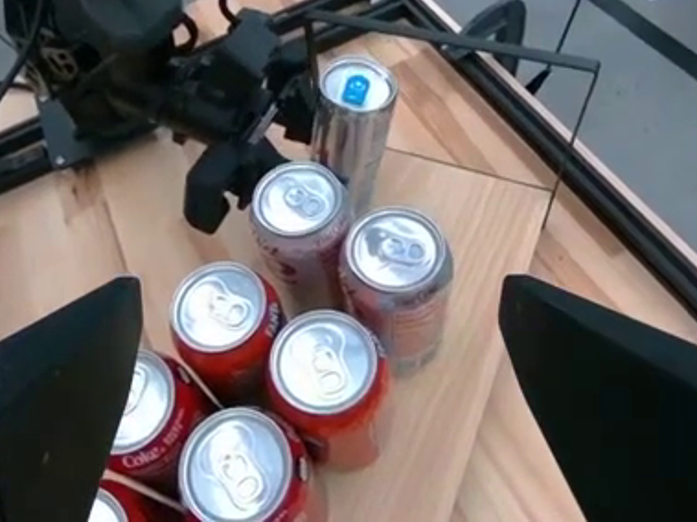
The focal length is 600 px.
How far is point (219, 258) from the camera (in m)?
0.542
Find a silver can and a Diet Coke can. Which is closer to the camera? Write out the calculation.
Silver can: pixel (355, 83), depth ~ 39.3 cm
Diet Coke can: pixel (249, 482), depth ~ 27.4 cm
Depths: 27.4 < 39.3
Closer to the camera: Diet Coke can
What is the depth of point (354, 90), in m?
0.390
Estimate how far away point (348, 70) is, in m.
0.398
